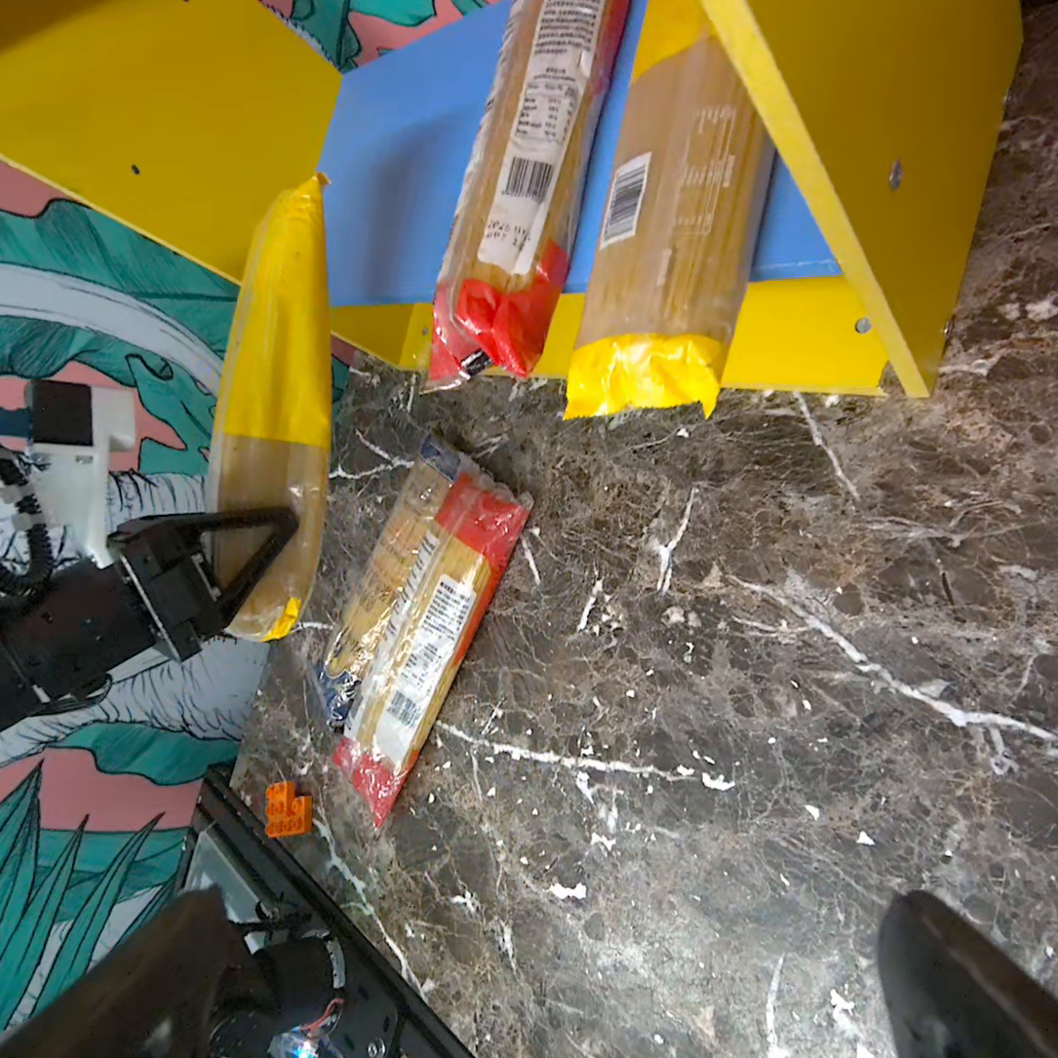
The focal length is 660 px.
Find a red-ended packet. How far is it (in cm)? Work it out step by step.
Location: (462, 557)
Edge pixels: (355, 785), (497, 483)
Span in the image = sqrt((497 - 355)**2 + (785 - 483)**2) = 334 px
Physical span ~ 28.0 cm
Depth = focal length * physical span / span in the image = 660 * 28.0 / 334 = 55.3 cm
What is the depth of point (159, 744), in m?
0.754
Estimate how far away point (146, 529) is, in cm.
34.4
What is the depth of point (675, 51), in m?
0.308
